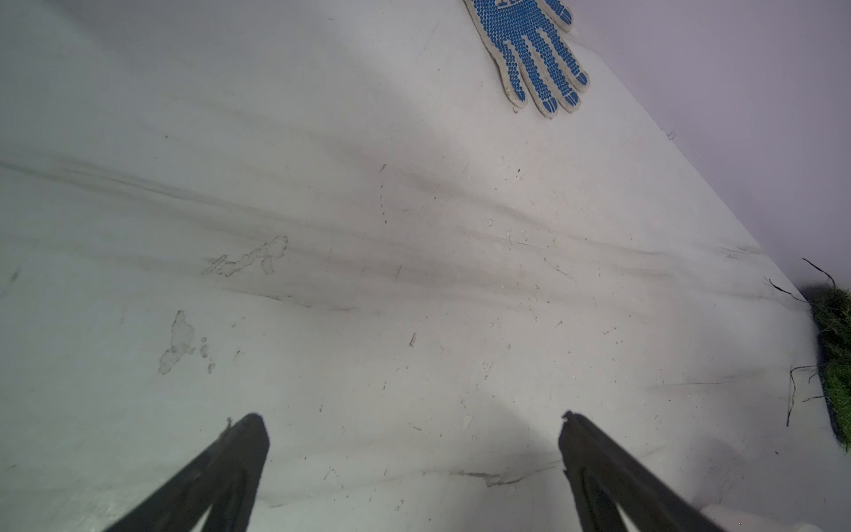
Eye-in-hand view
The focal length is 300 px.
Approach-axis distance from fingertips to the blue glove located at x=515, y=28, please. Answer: Around 30.9 centimeters
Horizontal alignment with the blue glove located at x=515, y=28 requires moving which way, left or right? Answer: Right
